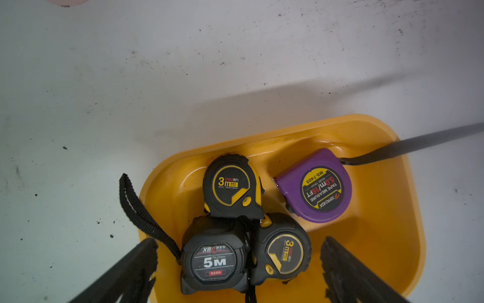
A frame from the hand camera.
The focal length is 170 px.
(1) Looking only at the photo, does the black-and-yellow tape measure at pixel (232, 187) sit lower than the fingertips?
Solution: No.
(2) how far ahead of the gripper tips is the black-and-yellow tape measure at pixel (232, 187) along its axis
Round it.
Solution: 3 inches.
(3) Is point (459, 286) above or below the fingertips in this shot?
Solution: Below.
